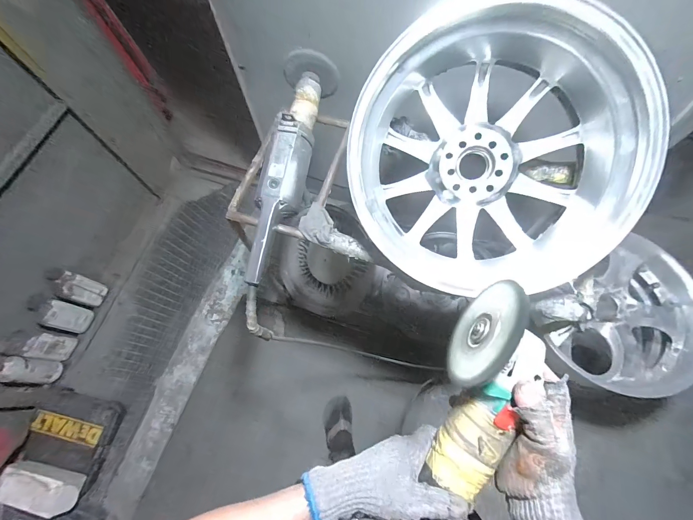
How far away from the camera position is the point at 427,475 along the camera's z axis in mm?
359

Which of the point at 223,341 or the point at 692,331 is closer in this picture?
the point at 692,331

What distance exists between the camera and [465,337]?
15.25 inches

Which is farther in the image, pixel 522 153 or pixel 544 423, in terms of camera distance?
pixel 522 153

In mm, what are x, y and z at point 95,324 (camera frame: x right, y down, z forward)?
(-987, 253, 1239)

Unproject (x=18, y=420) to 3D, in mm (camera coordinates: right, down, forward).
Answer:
(-1083, 530, 1039)

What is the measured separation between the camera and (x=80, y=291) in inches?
46.54

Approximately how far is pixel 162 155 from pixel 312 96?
1.02 metres

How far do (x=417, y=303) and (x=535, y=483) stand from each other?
0.71 metres

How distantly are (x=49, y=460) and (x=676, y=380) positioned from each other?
181.6 centimetres

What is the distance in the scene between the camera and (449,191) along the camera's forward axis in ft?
2.22

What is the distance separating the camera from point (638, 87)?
47.5cm

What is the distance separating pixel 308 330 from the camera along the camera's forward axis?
3.976 ft

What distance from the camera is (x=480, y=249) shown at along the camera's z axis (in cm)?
67.6

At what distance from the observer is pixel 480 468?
342 mm

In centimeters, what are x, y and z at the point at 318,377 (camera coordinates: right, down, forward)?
(-10.7, 44.4, 119.2)

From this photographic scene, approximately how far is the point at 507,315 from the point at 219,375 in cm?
117.2

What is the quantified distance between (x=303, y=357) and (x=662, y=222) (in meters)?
1.47

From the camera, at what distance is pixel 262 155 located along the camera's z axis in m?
0.71

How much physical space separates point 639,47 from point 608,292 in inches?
27.00

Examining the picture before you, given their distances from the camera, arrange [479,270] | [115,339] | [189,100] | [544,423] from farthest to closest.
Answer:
[189,100] → [115,339] → [479,270] → [544,423]

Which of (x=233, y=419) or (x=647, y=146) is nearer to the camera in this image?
(x=647, y=146)

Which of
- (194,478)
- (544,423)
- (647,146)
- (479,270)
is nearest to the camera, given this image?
(544,423)
